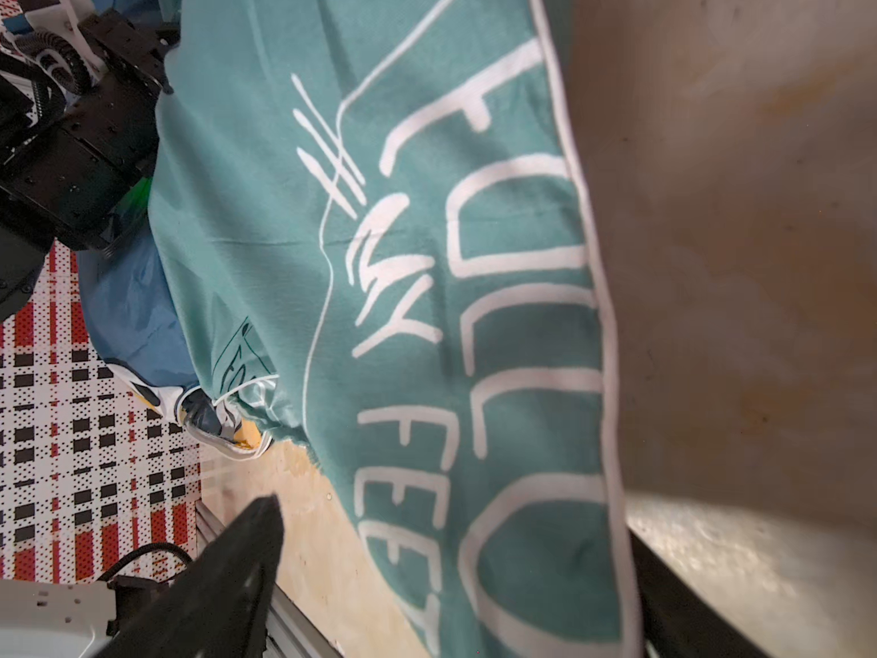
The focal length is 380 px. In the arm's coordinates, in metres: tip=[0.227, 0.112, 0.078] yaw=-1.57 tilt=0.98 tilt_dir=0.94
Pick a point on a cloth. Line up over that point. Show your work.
Cloth: pixel (371, 204)
Going straight down, the gripper lands at: (573, 465)
Offset right in the picture ≈ -0.021 m
Offset up in the picture ≈ 0.081 m
Picture right, in the arm's axes = (cos(yaw), sin(yaw)) = (cos(-1.57), sin(-1.57)) = (0.001, -1.000)
Picture up, in the arm's axes = (-sin(yaw), cos(yaw)) = (1.000, 0.001)
Move = offset right × picture right + offset up × picture up = -0.021 × (0.001, -1.000) + 0.081 × (1.000, 0.001) = (0.081, 0.021) m
New position = tip + move = (0.227, 0.112) + (0.081, 0.021) = (0.308, 0.133) m
Length of the move = √(0.081² + 0.021²) = 0.084 m
Lined up already (within 0.02 m)? 0.084 ≥ 0.02, so no
